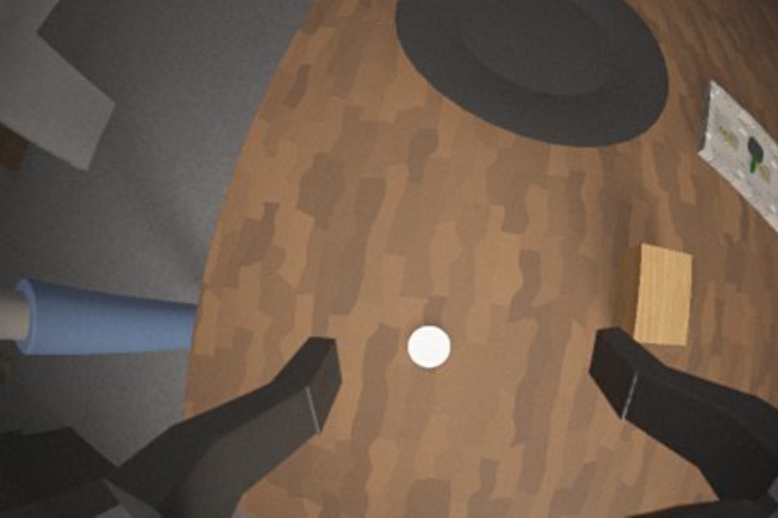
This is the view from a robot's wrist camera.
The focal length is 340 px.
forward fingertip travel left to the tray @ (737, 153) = 16.6 cm
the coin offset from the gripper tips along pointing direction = 9.1 cm
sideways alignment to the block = right by 13.0 cm
